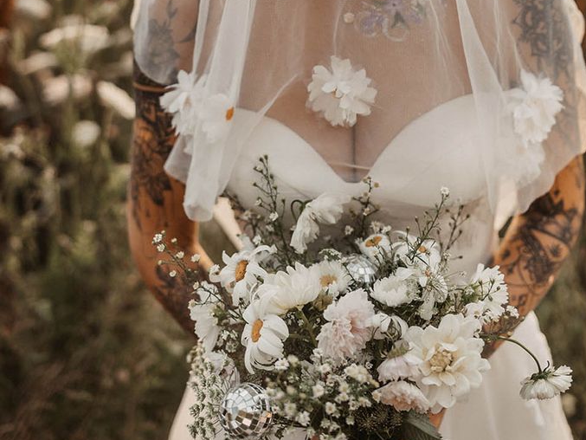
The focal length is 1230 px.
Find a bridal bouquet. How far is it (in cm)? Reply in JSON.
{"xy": [341, 326], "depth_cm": 110.6}
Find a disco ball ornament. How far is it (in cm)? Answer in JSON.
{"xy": [247, 411], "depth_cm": 112.2}
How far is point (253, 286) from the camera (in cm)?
116.1
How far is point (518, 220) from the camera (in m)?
1.49
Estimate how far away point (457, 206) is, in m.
1.39
